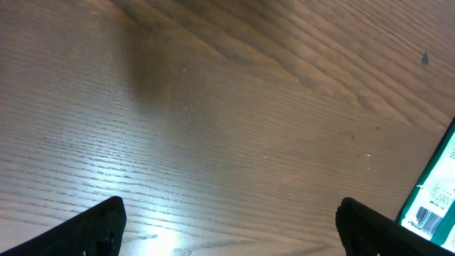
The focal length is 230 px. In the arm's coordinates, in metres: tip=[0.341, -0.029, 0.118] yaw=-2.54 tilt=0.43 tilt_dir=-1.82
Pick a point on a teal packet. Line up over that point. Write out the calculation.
Teal packet: pixel (425, 217)
Going straight down, the gripper lands at: (183, 140)
Offset right in the image ≈ 0.330 m
Offset up in the image ≈ -0.128 m
Image right, in the arm's axes = (cos(yaw), sin(yaw)) = (cos(-2.54), sin(-2.54)) = (-0.824, -0.566)
Image up, in the arm's axes = (-sin(yaw), cos(yaw)) = (0.566, -0.824)
Move = offset right * image right + offset up * image up = 0.330 * (-0.824, -0.566) + (-0.128) * (0.566, -0.824) = (-0.344, -0.081) m
New position = tip + move = (0.341, -0.029) + (-0.344, -0.081) = (-0.003, -0.110) m
Distance to move = sqrt((-0.344)^2 + (-0.081)^2) = 0.353 m
Lined up already (within 0.02 m)? 0.353 >= 0.02, so no
